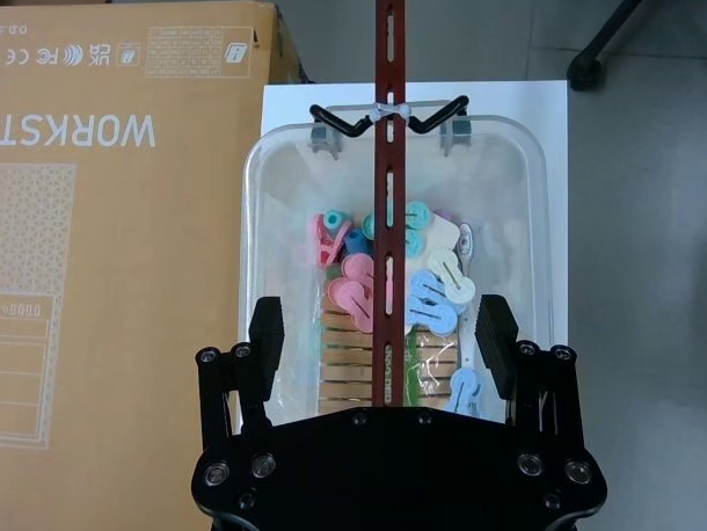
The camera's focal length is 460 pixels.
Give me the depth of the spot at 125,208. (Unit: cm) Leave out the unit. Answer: 51
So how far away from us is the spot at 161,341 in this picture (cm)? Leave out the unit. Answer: 49
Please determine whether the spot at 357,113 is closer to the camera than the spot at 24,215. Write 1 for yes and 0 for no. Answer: 1
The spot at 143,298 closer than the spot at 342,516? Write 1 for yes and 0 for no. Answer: 0
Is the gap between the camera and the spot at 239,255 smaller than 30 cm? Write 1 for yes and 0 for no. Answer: 0
